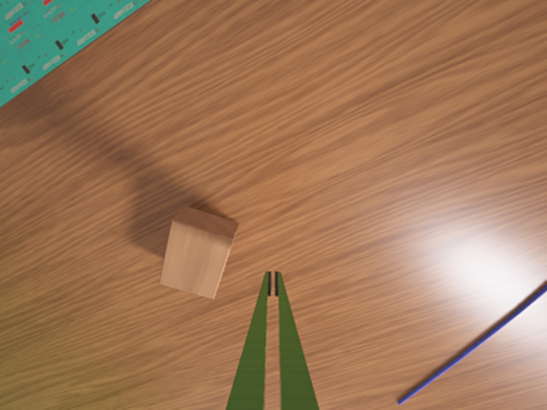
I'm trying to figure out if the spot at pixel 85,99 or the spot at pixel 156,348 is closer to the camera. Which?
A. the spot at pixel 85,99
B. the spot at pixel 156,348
A

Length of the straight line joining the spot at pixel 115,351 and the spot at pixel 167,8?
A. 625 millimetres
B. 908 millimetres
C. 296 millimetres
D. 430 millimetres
C

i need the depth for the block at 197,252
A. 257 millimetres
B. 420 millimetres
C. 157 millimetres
C

